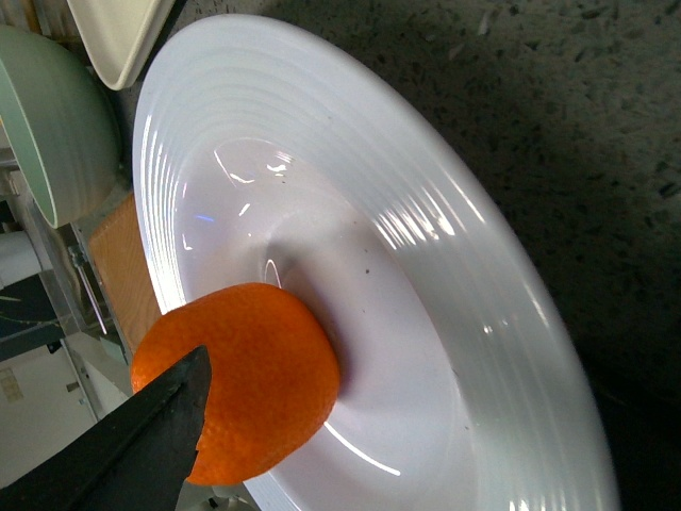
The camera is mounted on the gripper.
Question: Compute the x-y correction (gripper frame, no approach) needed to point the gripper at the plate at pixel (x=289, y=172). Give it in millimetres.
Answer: 24mm to the left, then 27mm up

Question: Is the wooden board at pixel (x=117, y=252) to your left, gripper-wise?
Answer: Yes

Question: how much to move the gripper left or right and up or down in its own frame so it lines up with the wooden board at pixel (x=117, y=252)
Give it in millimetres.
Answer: 231mm to the left, then 133mm down

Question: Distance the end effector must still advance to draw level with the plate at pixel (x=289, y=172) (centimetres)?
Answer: ~5.3cm

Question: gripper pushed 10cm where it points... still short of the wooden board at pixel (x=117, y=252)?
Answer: Yes

